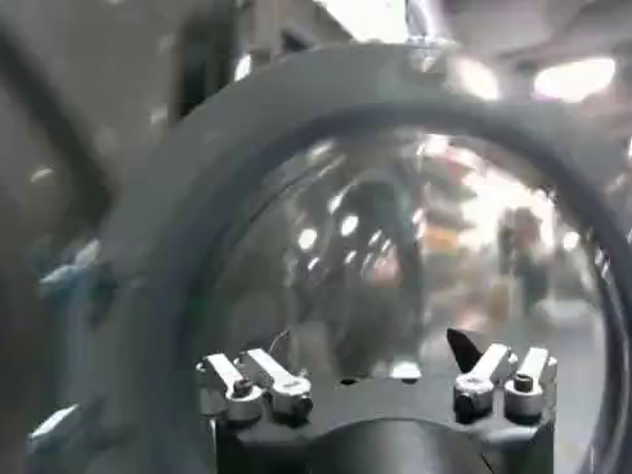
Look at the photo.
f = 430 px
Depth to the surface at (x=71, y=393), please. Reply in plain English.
About 328 mm.
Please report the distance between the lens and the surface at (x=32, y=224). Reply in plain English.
I'd say 333 mm.
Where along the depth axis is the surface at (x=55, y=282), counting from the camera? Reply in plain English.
337 mm.
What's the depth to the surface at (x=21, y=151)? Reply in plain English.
324 mm.
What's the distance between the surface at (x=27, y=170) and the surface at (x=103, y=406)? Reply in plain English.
It comes to 181 mm.
